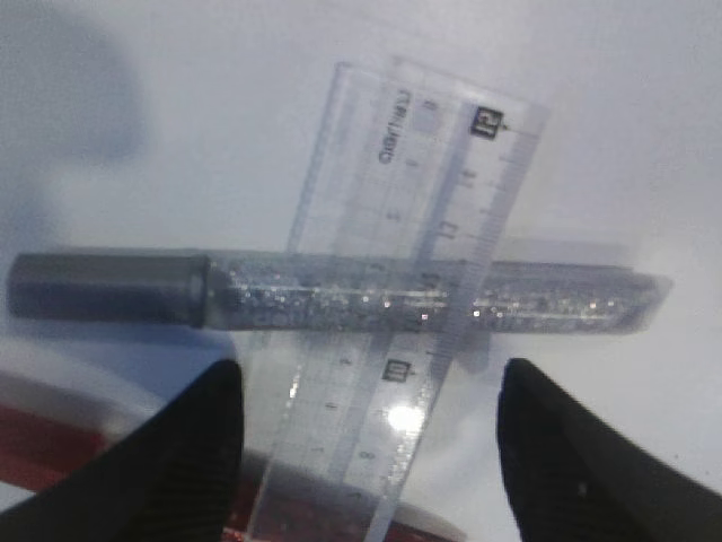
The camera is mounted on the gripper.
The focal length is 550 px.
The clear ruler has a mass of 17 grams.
(1) From where the camera sits, does the surface at (496, 228) lie nearer than the surface at (601, 457)?
Solution: no
(2) Give me the depth of the surface at (598, 376). Give it in inches. No need to be exact.
Solution: about 5 inches
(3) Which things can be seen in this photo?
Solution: A clear ruler, a glittery pen-like tube, a red strip, dark gripper fingers, a pale surface
(4) distance camera the ruler at (412, 283)
Give it in inches. No need to be exact.
Solution: about 4 inches
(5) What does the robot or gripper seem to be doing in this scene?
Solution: It seems to be reaching toward the items on the table, perhaps to pick one up.
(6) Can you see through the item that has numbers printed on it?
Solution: Yes, it is see-through.
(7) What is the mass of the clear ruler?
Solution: The clear ruler has a mass of 17 grams.
(8) The surface at (666, 449) and the surface at (1, 171): distance? Give it in inches. No need to be exact.
Solution: about 7 inches
